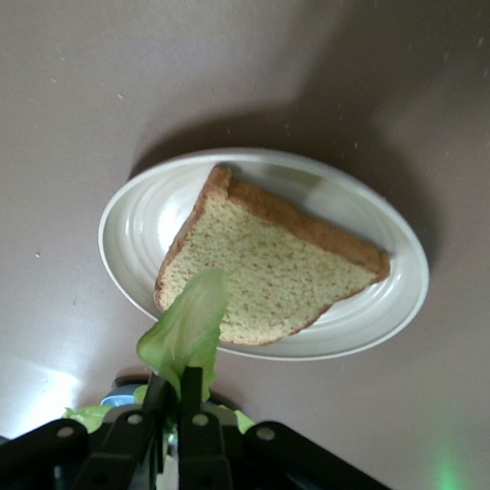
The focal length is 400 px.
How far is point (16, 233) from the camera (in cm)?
31.6
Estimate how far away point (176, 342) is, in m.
0.15
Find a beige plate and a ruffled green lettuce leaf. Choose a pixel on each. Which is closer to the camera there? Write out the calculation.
Beige plate: at (132, 230), depth ≈ 25.4 cm
Ruffled green lettuce leaf: at (188, 327), depth ≈ 15.3 cm
Compare the depths: 15.3 < 25.4
Closer: ruffled green lettuce leaf
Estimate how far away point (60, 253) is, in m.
0.32
